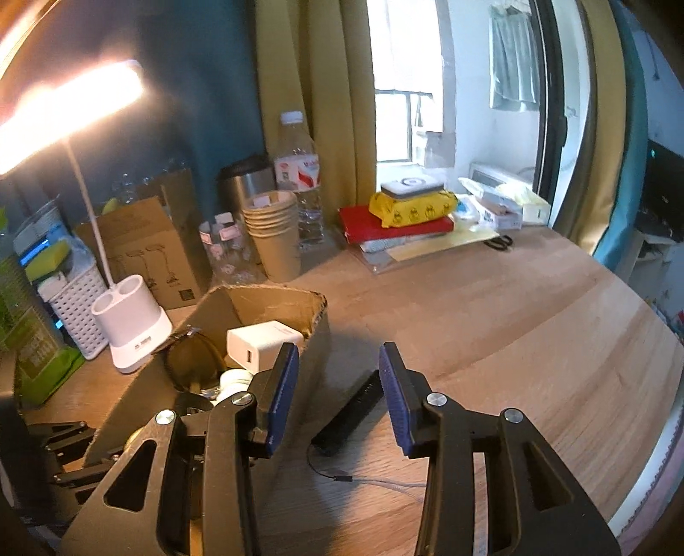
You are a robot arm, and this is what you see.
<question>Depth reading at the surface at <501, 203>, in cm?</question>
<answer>About 40.0 cm.</answer>
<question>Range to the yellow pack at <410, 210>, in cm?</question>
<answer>The camera is 38.0 cm from the yellow pack at <410, 210>.</answer>
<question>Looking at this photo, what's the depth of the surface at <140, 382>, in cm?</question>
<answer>About 16.2 cm from the camera.</answer>
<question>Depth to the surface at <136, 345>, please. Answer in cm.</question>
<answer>26.1 cm, roughly.</answer>
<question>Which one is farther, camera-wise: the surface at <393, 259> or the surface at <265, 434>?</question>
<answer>The more distant is the surface at <393, 259>.</answer>
